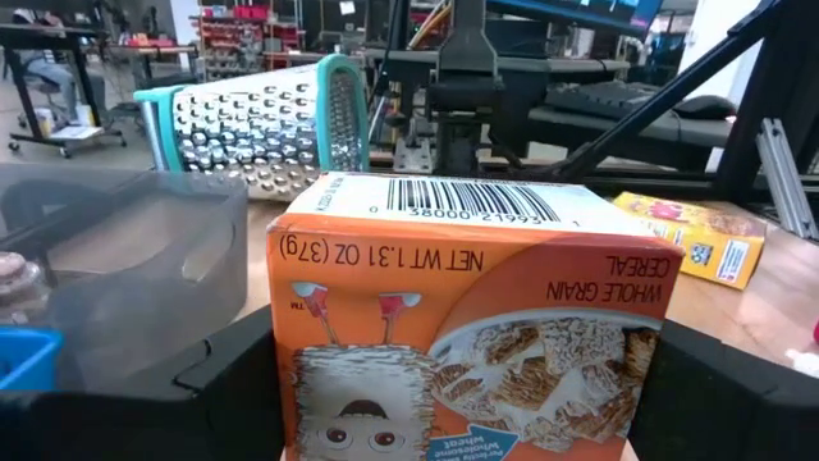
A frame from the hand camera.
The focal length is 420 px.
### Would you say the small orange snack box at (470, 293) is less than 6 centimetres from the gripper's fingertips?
Yes.

